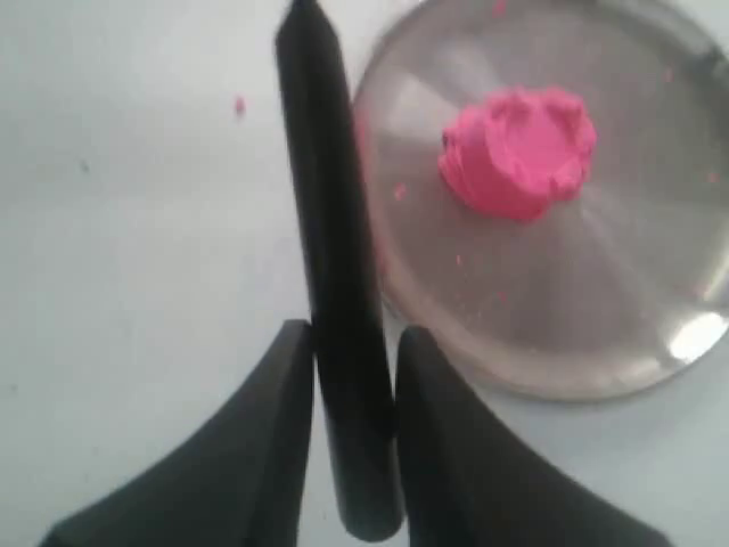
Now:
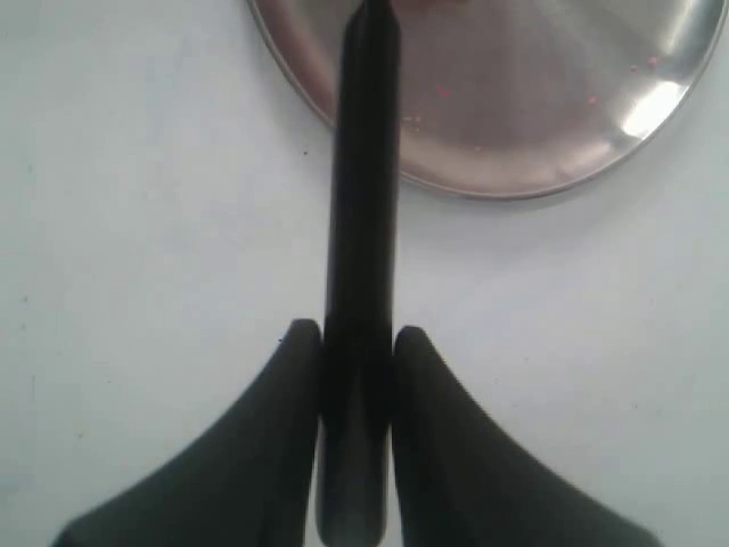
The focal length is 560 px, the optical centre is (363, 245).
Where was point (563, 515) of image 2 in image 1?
on the gripper
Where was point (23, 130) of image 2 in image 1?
[140, 290]
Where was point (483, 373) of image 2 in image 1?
out of view
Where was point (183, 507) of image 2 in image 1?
on the gripper
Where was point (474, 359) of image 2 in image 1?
out of view
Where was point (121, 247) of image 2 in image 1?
[203, 407]
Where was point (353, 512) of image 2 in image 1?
moved
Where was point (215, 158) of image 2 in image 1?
hidden
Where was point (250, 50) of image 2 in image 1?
hidden
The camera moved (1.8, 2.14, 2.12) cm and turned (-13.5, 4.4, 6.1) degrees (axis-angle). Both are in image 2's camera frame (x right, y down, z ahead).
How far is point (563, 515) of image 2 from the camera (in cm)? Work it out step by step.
Same point in image 1: it moves with the camera, so can't triangulate
Depth ≈ 6.2 cm
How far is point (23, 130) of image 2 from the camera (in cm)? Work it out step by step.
Same point in image 1: (140, 290)
Lens distortion: small
With the camera's turn undone = (140, 290) rotated by (13.5, -4.4, -6.1) degrees = (87, 184)
Parallax in x = 87 − 23 = 64 px
Pixels from centre = 87 − 363 = -276 px
Depth = (focal length × move right − pixels from centre × move ahead) ÷ parallax = (560 × 1.8 − (-276) × 2.12) ÷ 64 = (1008 − (-585.12)) ÷ 64 = 1593.12 ÷ 64 = 24.9 cm
